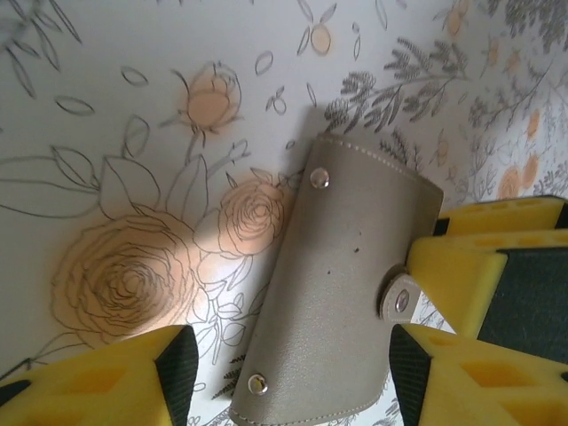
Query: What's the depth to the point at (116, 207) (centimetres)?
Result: Approximately 8.9 cm.
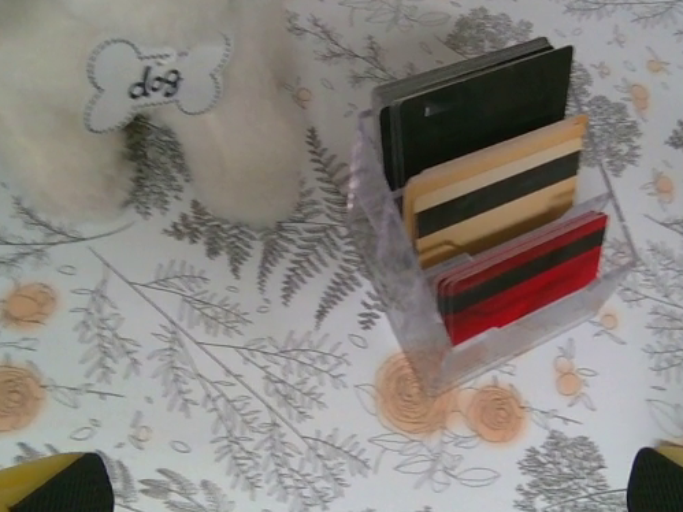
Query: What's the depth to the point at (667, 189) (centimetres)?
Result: Approximately 30.4 cm.
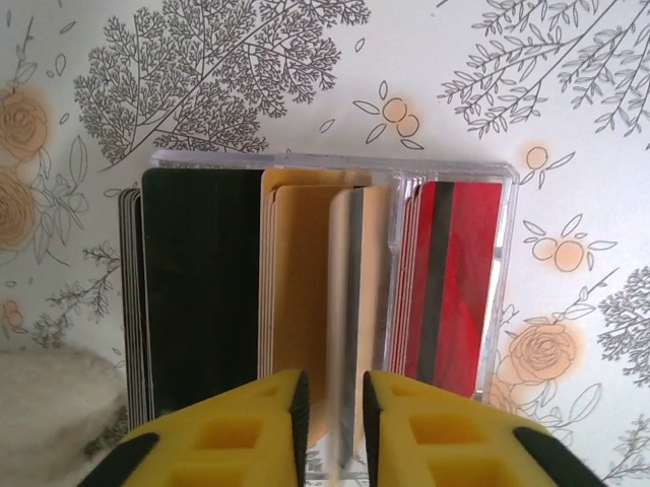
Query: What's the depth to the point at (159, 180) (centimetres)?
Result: Approximately 9.5 cm.
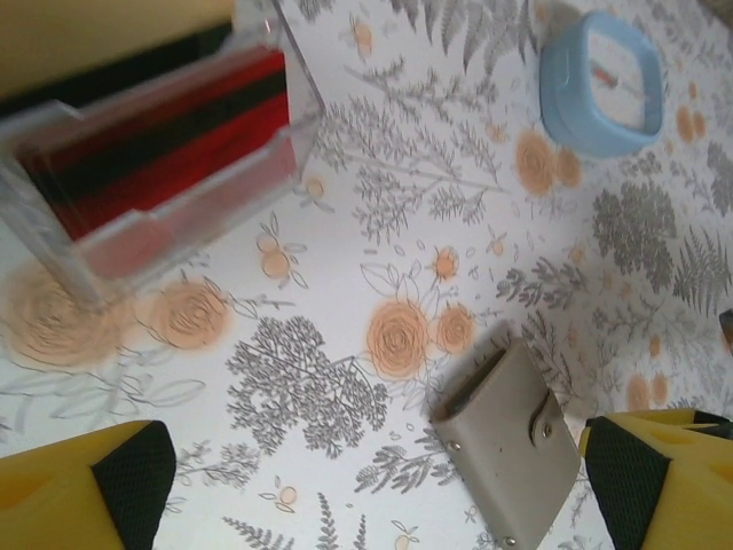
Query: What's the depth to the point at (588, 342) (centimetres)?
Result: Approximately 33.7 cm.
